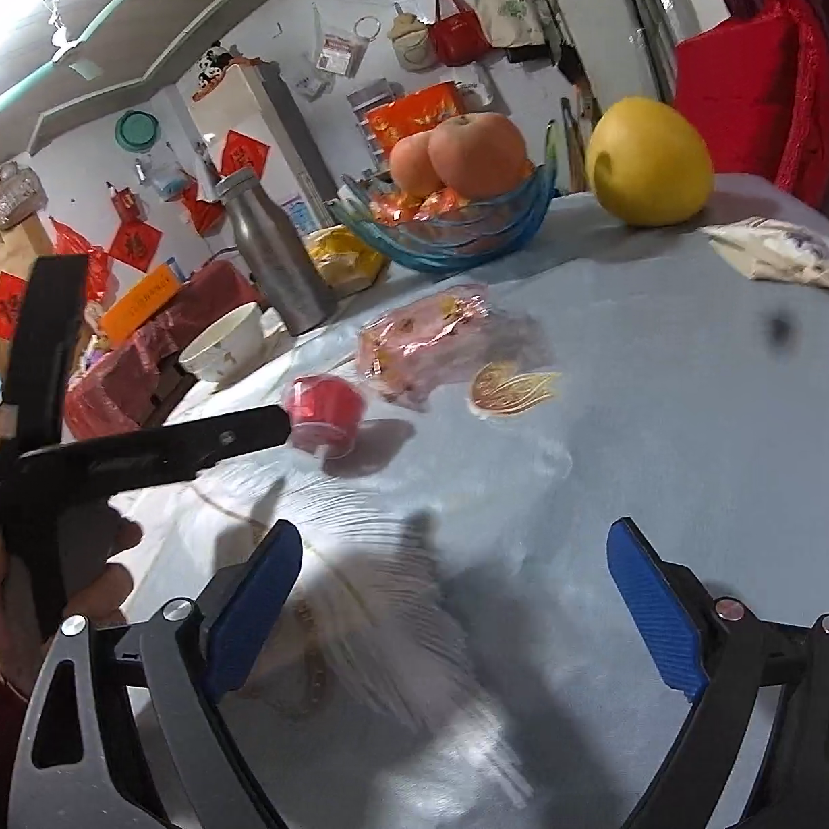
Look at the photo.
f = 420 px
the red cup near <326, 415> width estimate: 4.7 centimetres.
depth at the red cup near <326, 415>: 22.5 centimetres.
